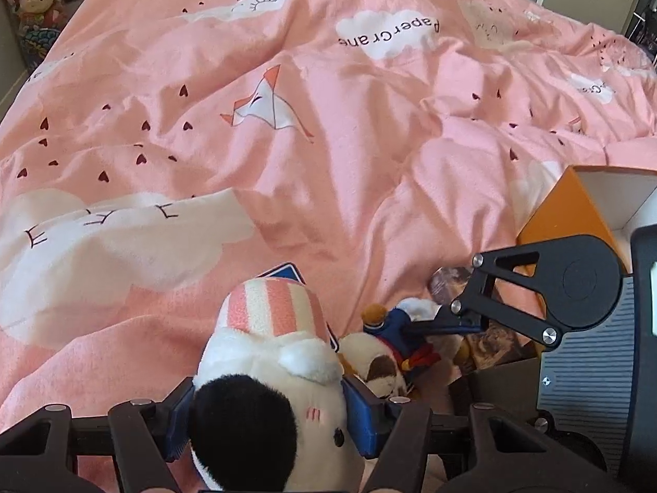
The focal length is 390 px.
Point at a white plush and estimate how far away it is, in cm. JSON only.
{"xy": [267, 376], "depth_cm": 12.9}
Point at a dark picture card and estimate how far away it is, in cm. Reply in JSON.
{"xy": [448, 278], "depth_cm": 28.5}
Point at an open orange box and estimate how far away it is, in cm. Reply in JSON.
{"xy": [584, 205], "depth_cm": 23.3}
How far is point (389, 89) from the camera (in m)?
0.400
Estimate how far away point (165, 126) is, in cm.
38.0
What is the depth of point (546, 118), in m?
0.437
